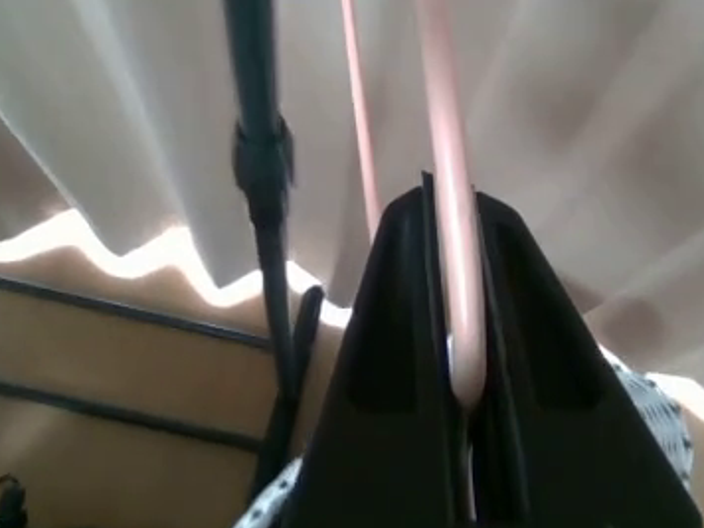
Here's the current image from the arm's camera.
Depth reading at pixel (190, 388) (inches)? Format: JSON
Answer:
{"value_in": 41.3}
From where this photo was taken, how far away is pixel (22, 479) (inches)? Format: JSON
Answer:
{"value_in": 39.3}
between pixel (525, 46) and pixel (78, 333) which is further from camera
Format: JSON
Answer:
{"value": "pixel (78, 333)"}
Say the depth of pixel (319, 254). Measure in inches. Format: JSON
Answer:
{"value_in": 38.6}
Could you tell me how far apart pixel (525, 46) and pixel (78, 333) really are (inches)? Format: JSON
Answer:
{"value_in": 34.2}
